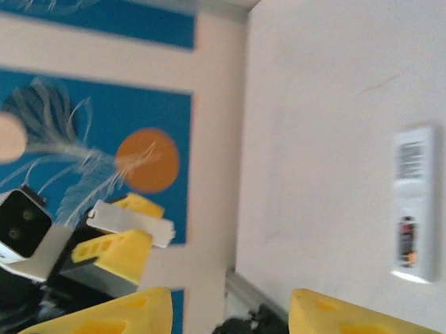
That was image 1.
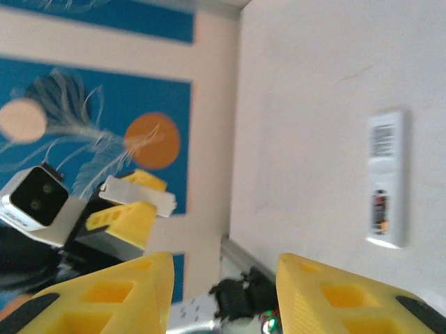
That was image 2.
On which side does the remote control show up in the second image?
right
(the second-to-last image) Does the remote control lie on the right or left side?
right
